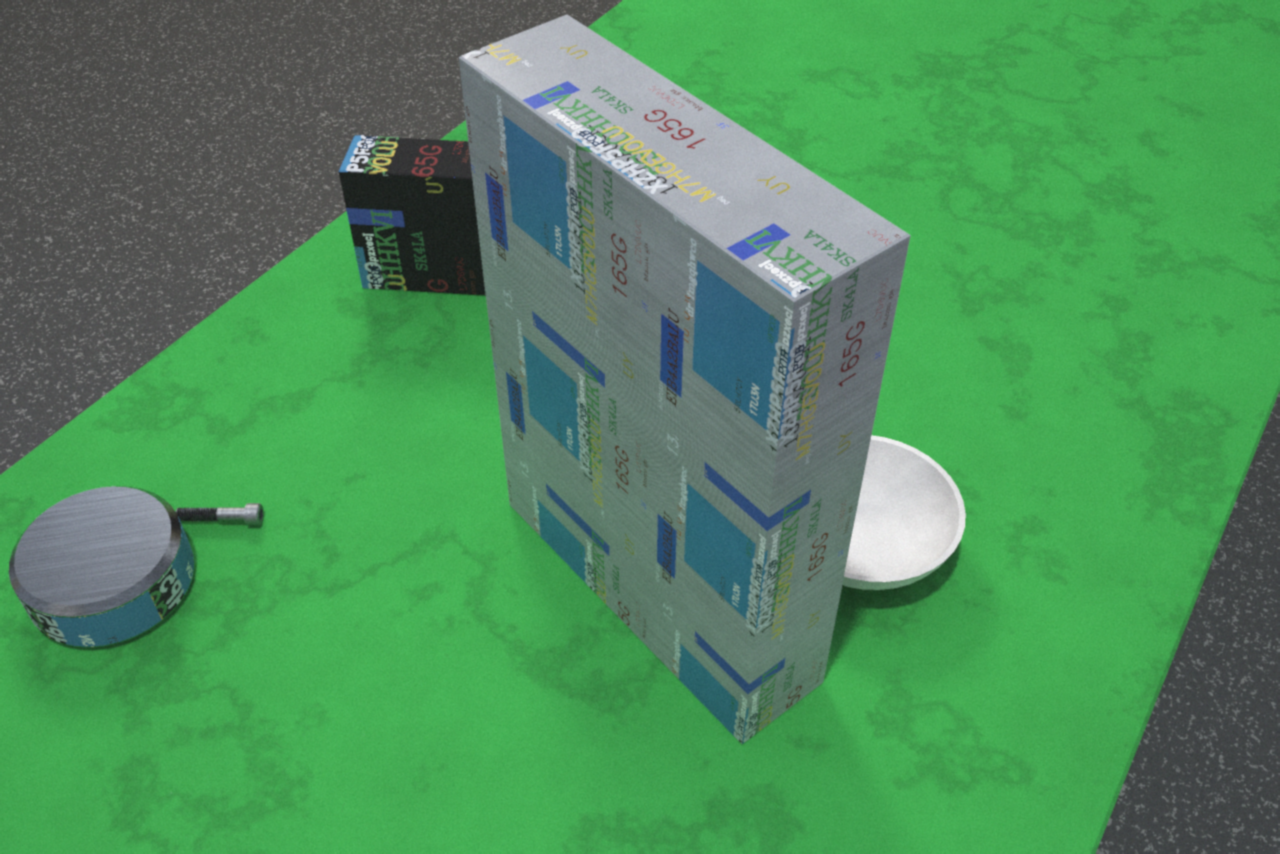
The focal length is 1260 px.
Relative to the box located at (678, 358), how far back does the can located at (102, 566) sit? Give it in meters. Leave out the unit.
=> 0.156
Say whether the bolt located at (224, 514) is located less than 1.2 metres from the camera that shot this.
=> Yes
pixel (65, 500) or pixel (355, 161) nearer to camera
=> pixel (65, 500)
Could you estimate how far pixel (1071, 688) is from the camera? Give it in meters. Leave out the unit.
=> 0.626
